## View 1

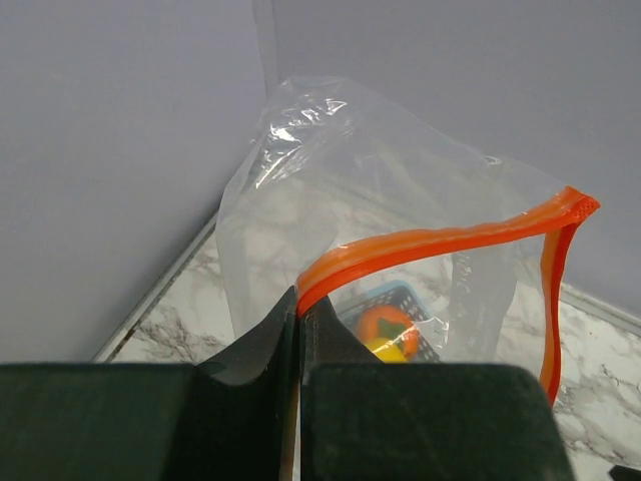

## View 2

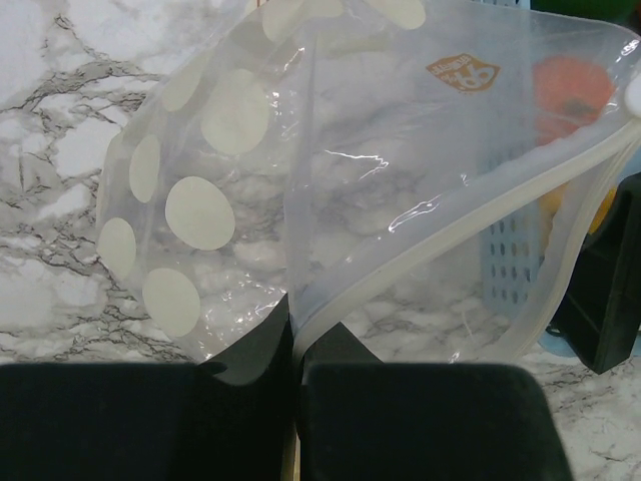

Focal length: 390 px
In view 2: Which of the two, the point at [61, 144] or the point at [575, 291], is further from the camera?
point at [61, 144]
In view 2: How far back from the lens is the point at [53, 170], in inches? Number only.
11.1
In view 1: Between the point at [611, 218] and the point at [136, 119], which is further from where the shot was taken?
point at [611, 218]
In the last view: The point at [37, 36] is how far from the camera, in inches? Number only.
11.2
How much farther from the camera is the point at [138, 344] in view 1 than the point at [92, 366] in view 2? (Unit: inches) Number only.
20.3
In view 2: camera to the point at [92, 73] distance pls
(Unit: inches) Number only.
11.2
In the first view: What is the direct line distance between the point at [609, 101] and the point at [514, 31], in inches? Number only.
5.2
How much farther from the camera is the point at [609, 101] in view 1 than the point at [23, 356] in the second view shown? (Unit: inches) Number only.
6.1
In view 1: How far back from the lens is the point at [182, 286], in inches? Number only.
23.5
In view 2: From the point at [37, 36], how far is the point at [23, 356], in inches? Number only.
9.1
